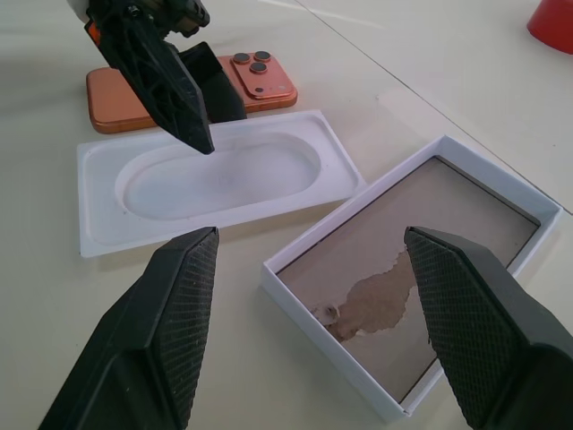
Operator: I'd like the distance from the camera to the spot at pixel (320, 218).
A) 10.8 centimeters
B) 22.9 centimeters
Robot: B
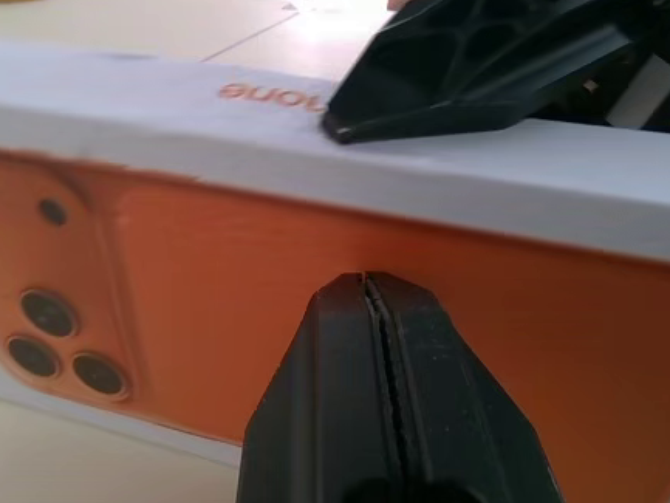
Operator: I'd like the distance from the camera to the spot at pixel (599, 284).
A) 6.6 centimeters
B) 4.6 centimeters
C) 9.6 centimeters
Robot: C
